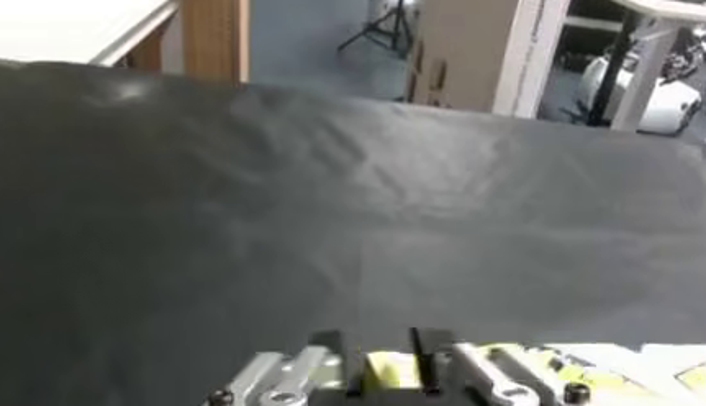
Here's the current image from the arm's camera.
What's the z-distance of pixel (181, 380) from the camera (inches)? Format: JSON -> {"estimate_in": 9.6}
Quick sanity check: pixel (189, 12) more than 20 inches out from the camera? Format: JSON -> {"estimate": true}
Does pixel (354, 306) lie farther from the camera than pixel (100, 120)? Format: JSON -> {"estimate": false}
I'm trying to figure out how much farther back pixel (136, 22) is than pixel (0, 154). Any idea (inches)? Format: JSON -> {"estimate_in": 14.4}
